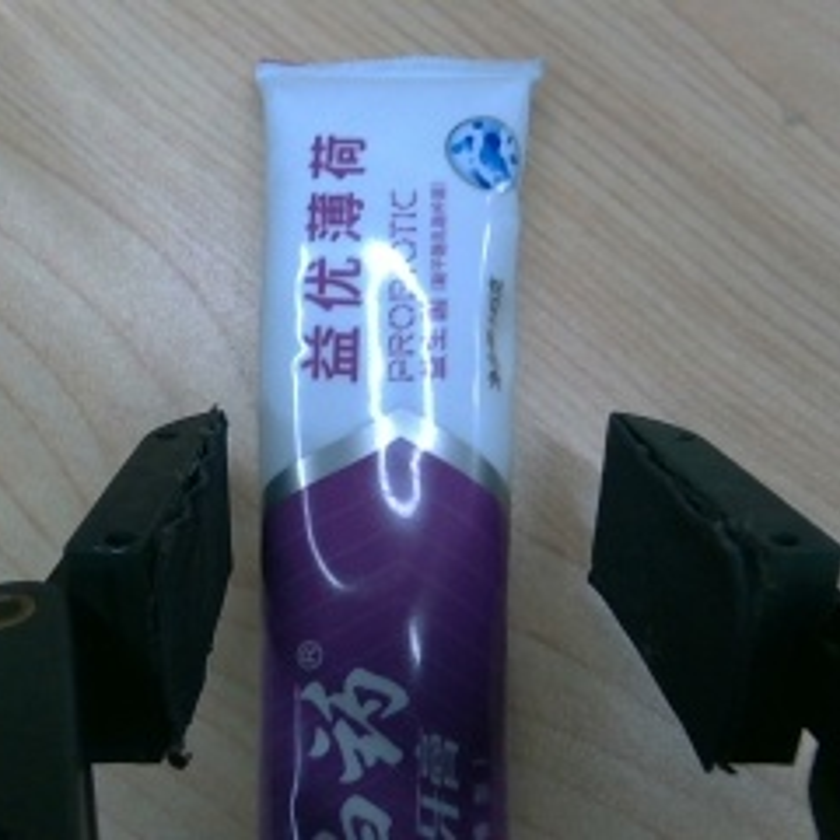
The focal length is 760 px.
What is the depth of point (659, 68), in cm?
13.1
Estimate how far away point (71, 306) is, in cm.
12.5
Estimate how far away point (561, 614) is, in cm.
11.7
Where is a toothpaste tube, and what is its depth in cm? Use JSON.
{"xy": [397, 131], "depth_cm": 11.4}
